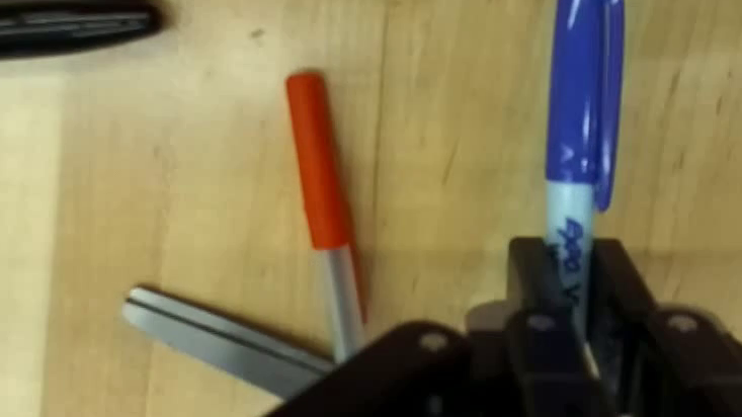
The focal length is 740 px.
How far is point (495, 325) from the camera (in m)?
0.155
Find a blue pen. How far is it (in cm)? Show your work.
Position in the image: (584, 68)
Endpoints: (548, 116), (618, 121)
Apparent size = sqrt((618 - 548)**2 + (121 - 116)**2) = 70 px
Actual size ~ 1.4 cm
Depth = focal length * actual size / apparent size = 740 * 1.4 / 70 = 14.8 cm
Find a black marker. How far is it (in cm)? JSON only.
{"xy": [33, 25], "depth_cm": 15.5}
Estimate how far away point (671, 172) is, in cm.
19.8
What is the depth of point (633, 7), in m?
0.184
